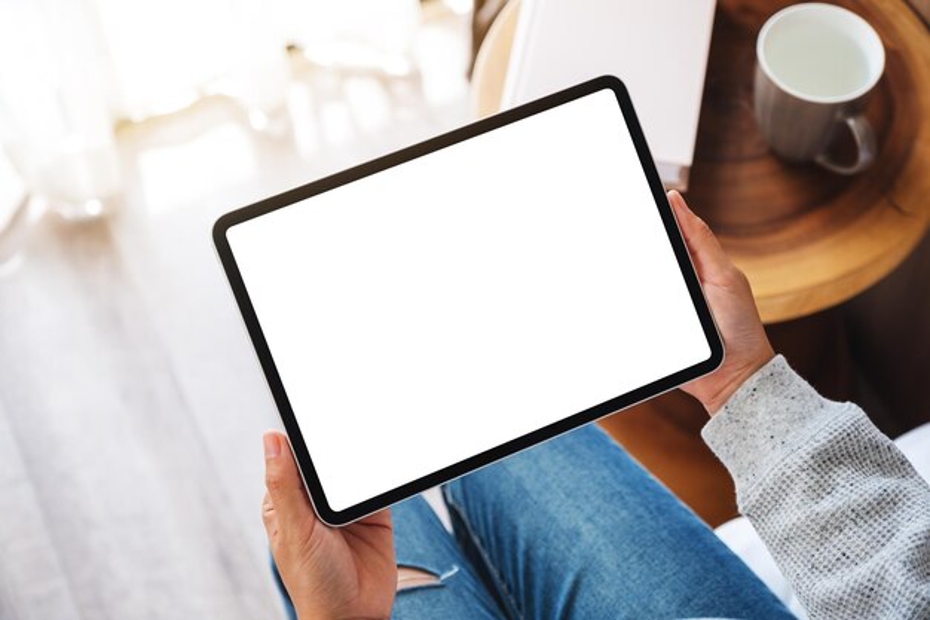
the black tablet breadth - 25.3 cm
the mug handle real width - 3.2 cm
the mug handle distance from lens - 97.1 cm
